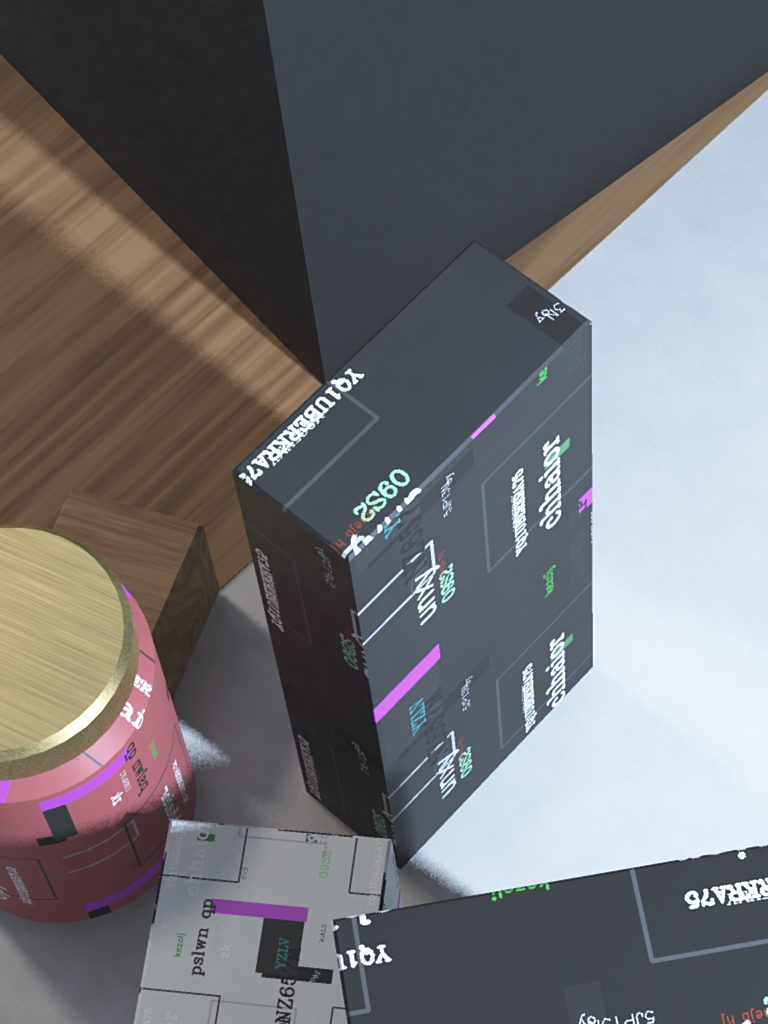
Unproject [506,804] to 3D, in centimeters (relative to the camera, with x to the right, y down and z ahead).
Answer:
(3.4, 8.2, 75.5)

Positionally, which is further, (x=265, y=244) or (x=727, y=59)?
(x=727, y=59)

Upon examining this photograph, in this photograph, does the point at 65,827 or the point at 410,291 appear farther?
the point at 410,291

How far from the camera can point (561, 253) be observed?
2.775ft

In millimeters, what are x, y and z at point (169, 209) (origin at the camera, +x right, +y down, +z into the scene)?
(-68, -95, 849)

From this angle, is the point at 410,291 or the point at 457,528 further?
the point at 410,291

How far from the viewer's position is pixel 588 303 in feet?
2.745

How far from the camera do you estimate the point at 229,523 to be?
80.6 centimetres

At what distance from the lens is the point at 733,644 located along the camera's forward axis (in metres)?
0.775

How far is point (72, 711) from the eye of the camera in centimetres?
65.7

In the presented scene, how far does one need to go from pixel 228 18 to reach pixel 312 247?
0.287ft

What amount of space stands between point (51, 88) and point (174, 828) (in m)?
0.299

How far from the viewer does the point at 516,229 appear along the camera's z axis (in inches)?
32.96

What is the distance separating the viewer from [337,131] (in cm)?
73.3

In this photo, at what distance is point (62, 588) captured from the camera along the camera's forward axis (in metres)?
0.675

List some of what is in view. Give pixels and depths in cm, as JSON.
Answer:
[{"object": "box", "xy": [430, 547], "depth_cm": 62.4}]

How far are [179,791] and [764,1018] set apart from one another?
0.759ft

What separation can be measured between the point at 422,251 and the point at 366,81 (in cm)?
9.2
